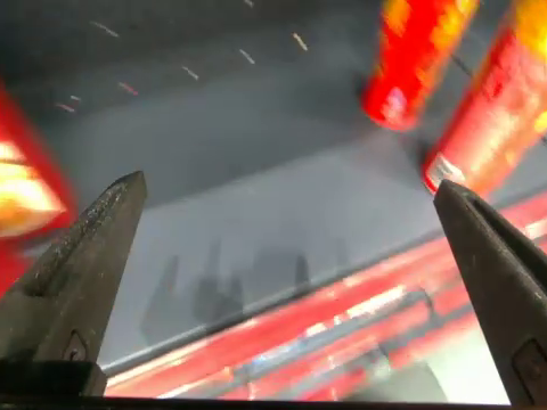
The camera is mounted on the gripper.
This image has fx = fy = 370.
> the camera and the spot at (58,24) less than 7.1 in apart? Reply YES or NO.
NO.
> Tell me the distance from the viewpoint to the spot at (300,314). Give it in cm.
About 31.7 cm.
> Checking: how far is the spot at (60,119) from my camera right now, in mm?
About 397 mm.
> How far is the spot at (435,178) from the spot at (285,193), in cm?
About 14.5 cm.
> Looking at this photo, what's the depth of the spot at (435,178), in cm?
About 36.3 cm.
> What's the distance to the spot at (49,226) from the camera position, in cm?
About 31.7 cm.
